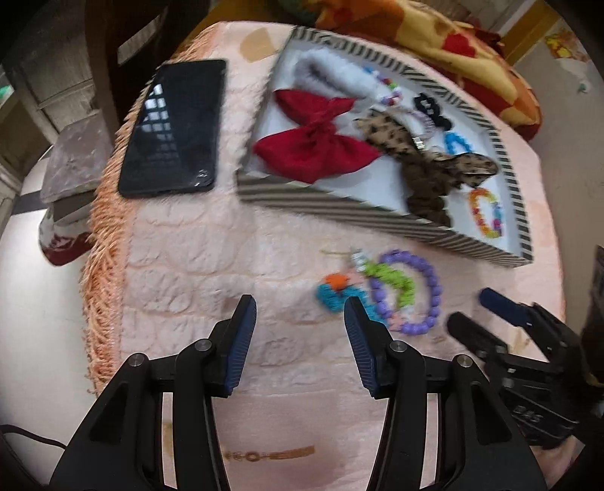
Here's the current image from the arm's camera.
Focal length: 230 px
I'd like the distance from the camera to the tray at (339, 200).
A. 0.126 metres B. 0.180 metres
A
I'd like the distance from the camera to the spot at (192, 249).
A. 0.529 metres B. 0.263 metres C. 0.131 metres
C
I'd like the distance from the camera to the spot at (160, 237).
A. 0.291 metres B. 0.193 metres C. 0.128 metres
C
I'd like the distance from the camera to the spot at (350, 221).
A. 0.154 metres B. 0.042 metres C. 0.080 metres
A
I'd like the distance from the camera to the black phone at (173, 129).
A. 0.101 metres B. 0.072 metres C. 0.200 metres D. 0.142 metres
D
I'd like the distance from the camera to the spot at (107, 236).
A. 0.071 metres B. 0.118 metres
B
